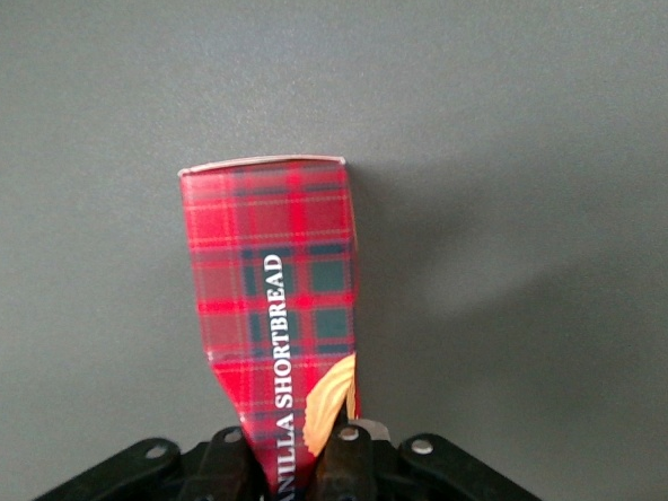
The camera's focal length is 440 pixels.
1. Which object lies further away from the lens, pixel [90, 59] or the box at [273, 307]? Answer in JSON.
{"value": "pixel [90, 59]"}
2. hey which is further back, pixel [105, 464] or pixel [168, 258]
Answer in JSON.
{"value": "pixel [168, 258]"}
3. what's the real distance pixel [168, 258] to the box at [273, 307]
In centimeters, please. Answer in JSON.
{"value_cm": 12.8}
